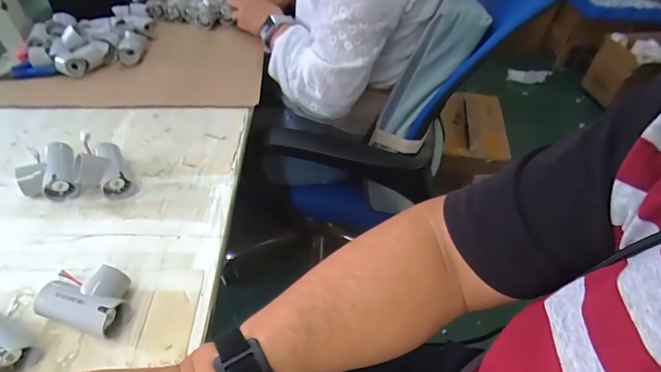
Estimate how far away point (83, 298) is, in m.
0.350
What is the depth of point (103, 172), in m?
0.452
